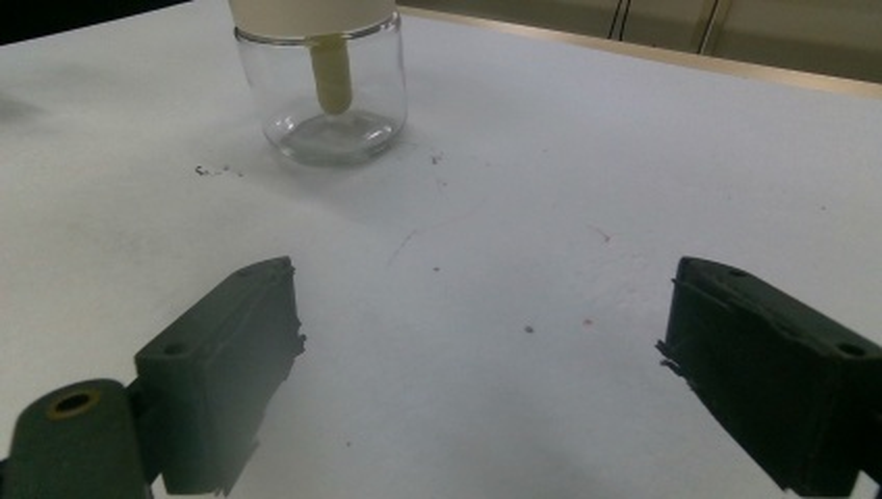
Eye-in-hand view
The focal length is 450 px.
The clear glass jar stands 0.065 meters high.
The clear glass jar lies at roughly 0.224 meters from the camera.
